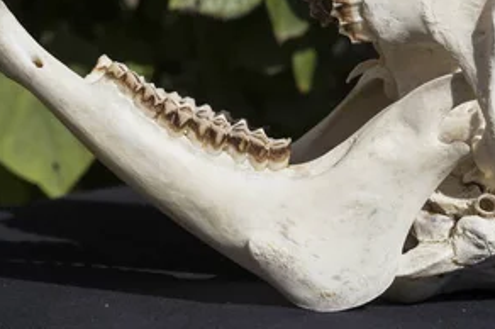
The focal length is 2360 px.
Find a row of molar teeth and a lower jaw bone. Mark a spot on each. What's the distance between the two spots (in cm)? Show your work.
Row of molar teeth: at (199, 121), depth ~ 84.6 cm
Lower jaw bone: at (234, 197), depth ~ 83.4 cm
Offset across the image ~ 2.9 cm
Depth offset = 84.6 - 83.4 = 1.2 cm
Total distance = sqrt(offset across the image**2 + depth offset**2) = sqrt(2.9**2 + 1.2**2) = 3.1 cm
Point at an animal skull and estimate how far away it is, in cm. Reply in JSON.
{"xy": [417, 109], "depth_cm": 84.6}
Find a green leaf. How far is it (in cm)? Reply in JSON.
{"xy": [19, 129], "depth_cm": 110.7}
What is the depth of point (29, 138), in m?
1.105
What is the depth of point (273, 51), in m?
1.177
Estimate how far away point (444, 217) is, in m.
0.856
